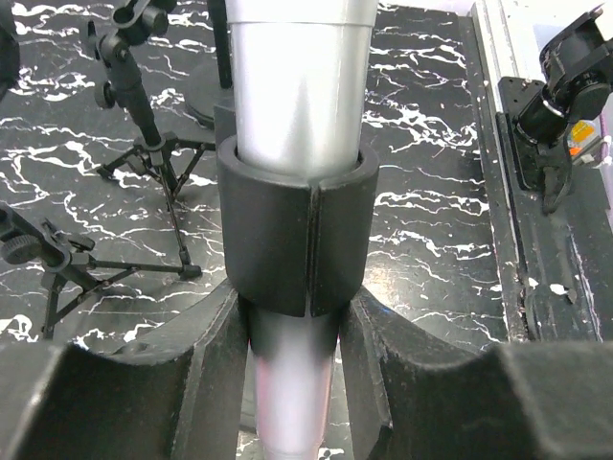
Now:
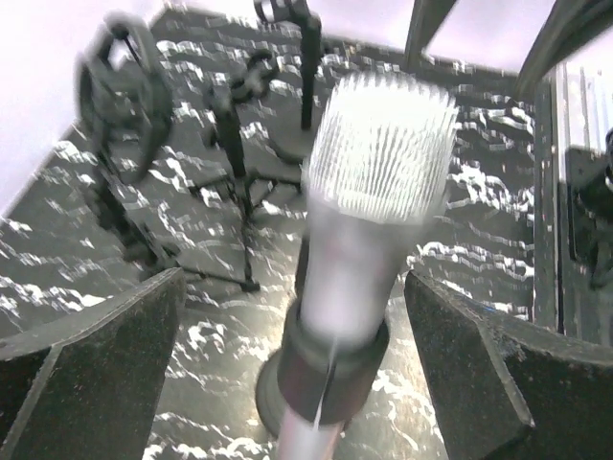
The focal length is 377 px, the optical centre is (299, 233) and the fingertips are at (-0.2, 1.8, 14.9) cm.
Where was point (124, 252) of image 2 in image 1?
[4, 250]
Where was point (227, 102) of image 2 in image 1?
[116, 40]
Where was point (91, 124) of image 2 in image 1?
out of view
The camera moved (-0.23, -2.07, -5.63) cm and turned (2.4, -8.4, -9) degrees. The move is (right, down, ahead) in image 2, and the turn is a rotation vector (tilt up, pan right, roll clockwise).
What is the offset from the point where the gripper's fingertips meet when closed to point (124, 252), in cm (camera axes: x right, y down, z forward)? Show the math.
Same point in image 1: (4, 250)
Lens distortion: small
Corrected for the turn = (4, 250) rotated by (-2.4, 8.4, 9) degrees = (84, 225)
Disparity in x = 84 - 124 = -40 px
Pixels from centre = 84 - 299 = -215 px
Depth = (focal length * move right - pixels from centre * move ahead) / disparity = (377 * (-0.23) - (-215) * (-5.63)) / (-40) = (-86.71 - 1210.45) / (-40) = -1297.16 / (-40) = 32.4 cm
Right of the camera = (x - centre x) * depth / focal length = (124 - 299) * 32.4 / 377 = -15.0 cm
Down from the camera = (y - centre y) * depth / focal length = (252 - 233) * 32.4 / 377 = 1.6 cm
Offset = (right, down, depth) - fingertips = (-15.0, 1.6, 32.4) - (-0.2, 1.8, 14.9) = (-14.8, -0.2, 17.5) cm
Between the fingers? no
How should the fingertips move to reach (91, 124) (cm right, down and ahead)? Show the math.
Same point in image 1: out of view, so can't triangulate
Estimated depth ~ 22.0 cm
Right of the camera ~ -12.3 cm
Down from the camera ~ -6.5 cm
Offset = (right, down, depth) - fingertips = (-12.3, -6.5, 22.0) - (-0.2, 1.8, 14.9) = (-12.1, -8.3, 7.1) cm
Between the fingers? no
